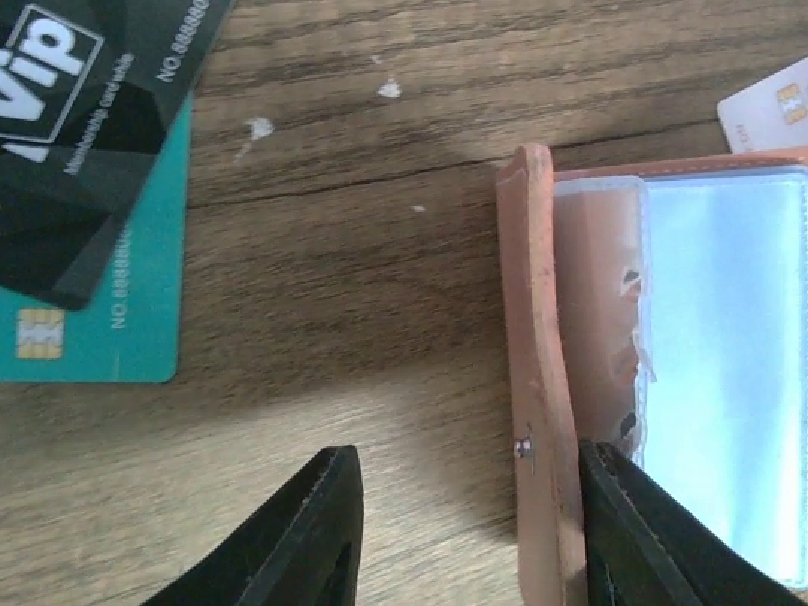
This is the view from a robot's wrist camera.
To get to the black VIP card at (x=73, y=67), does the teal card at (x=102, y=291) need to travel up or down in the frame? Answer: up
What lateral direction in this image must the teal card at (x=102, y=291) travel to become aligned with the gripper? Answer: right
If the goal is clearance from the black VIP card at (x=73, y=67), is the correct sideways move for the gripper right or left? Answer: right
